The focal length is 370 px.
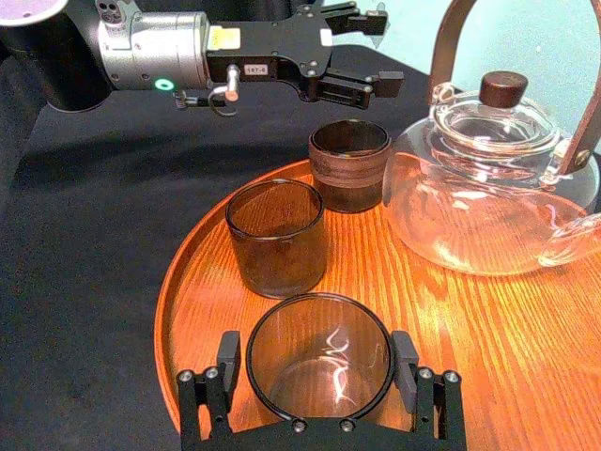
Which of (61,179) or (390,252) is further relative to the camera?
(61,179)

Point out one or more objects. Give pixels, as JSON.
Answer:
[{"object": "glass", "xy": [320, 375]}]

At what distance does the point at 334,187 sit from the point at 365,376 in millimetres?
168

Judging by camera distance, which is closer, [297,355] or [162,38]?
[297,355]

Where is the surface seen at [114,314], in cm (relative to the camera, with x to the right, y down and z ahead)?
(-13.7, 6.0, 26.7)

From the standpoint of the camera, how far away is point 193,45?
0.902ft

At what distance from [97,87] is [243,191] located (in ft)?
0.51

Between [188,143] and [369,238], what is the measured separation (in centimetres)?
28.7

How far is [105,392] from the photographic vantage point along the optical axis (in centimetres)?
22.1

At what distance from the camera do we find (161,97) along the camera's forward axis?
61.3 centimetres

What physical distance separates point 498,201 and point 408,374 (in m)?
0.13

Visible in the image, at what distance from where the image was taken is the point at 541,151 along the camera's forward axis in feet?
0.72

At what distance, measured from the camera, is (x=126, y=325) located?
0.848 ft

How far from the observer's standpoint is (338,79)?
0.28 m

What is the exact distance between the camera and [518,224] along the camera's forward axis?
227 mm

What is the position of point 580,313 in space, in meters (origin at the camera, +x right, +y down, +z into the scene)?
(0.178, 0.052, 0.234)

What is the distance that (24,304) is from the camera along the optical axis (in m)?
0.28

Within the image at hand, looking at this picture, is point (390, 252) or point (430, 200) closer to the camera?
point (430, 200)
